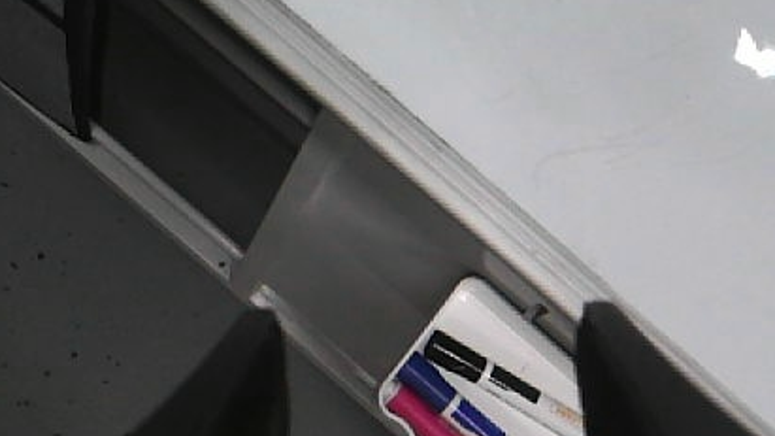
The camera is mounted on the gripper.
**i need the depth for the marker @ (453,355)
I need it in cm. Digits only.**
47.3

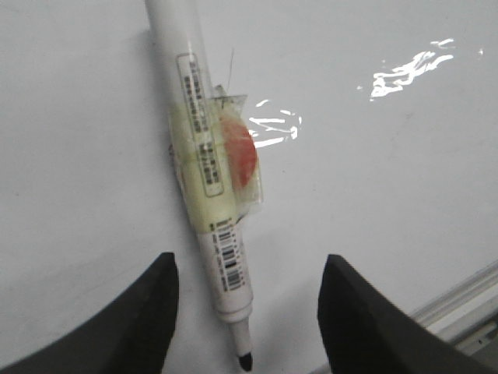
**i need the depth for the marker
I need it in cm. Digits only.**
12.1

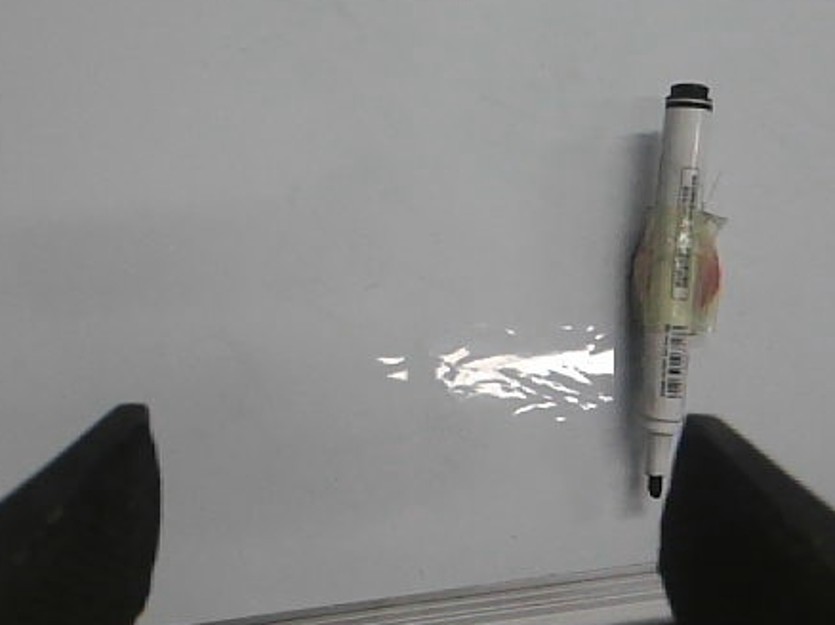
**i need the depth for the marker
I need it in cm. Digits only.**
31.1

